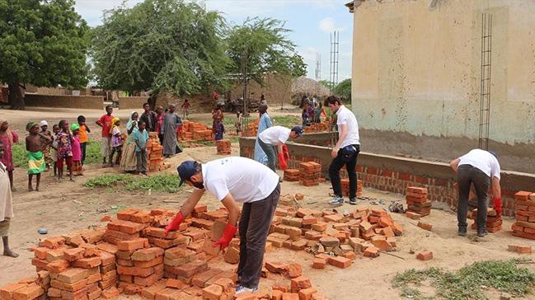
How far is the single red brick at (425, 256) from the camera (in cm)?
566.8
